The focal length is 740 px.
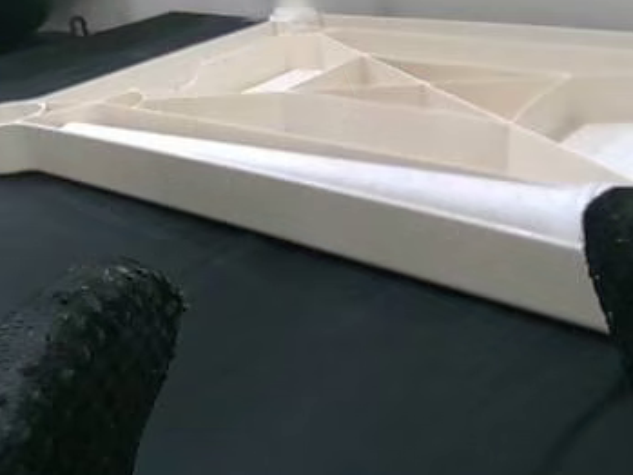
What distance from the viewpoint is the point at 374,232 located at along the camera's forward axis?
1.004 feet

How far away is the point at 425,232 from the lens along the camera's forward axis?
0.949 ft

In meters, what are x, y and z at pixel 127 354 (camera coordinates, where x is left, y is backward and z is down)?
(0.021, -0.086, 0.013)

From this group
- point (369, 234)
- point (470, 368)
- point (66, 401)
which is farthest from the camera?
point (369, 234)

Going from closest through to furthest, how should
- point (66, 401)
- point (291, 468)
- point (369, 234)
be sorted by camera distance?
point (66, 401) → point (291, 468) → point (369, 234)

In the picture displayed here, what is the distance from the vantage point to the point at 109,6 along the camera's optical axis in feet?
3.388

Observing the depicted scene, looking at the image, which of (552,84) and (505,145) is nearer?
(505,145)

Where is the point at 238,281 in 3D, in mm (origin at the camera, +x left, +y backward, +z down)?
(33, -321, 19)

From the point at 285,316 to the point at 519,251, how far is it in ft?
0.307

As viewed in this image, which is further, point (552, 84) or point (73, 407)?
point (552, 84)

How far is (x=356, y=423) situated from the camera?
23.4cm

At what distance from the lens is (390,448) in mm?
223

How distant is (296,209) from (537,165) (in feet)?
0.389

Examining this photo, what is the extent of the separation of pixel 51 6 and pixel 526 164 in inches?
31.92

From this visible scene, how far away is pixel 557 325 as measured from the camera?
267 millimetres

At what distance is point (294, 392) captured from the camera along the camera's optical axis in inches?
9.89

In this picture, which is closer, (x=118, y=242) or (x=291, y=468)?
(x=291, y=468)

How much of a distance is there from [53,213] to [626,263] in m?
0.368

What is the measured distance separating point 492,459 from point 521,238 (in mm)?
83

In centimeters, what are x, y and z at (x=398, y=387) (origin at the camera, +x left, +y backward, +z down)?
(-2.8, -24.8, 5.0)

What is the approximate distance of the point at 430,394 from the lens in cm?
24.2

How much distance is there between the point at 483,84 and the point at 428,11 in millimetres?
267

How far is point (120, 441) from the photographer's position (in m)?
0.081
